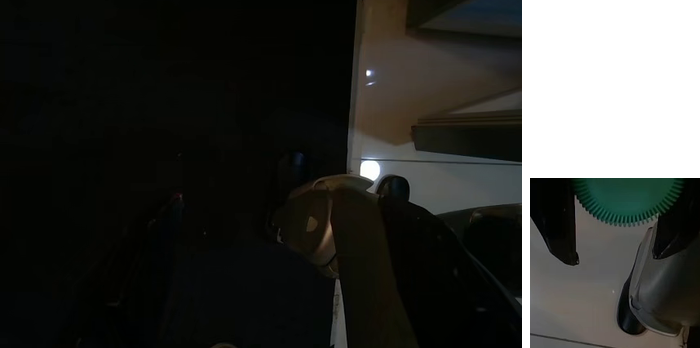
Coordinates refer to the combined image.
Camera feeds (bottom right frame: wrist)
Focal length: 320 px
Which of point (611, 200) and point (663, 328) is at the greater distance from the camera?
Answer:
Point (663, 328) is further.
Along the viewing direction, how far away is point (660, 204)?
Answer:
Roughly 83 mm.
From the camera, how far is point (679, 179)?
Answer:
Depth: 80 mm.
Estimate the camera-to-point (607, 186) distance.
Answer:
Depth: 79 mm.
